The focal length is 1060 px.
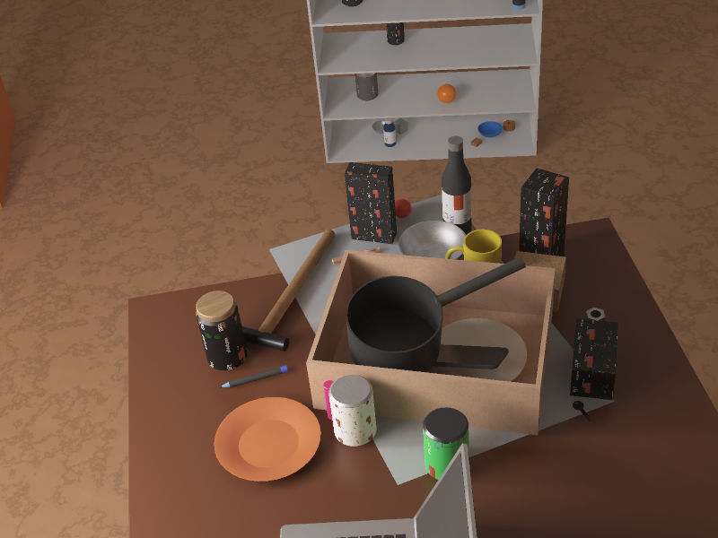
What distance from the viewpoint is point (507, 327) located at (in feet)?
6.54

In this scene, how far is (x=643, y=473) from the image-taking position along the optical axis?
1.75 m

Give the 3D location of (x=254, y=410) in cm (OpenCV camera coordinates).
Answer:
(-18.7, 25.3, 189.8)

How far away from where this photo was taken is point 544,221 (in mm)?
2039

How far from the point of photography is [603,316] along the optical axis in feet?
6.56

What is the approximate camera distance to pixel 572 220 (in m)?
3.68

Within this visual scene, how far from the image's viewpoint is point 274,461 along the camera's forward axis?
5.971ft

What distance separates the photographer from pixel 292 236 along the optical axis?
12.244 ft

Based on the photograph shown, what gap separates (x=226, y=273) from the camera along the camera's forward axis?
3612 mm

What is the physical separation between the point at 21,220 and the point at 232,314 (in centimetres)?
226.4

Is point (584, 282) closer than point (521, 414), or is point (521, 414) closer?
point (521, 414)

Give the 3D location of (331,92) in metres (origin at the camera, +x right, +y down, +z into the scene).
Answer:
(-0.104, -0.672, 4.036)

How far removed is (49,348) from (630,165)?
2143 mm

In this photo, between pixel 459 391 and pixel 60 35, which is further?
pixel 60 35

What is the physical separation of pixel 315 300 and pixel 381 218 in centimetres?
22.7

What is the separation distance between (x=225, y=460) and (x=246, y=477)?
2.22 inches

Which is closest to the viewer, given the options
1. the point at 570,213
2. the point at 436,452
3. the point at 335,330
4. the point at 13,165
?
the point at 436,452
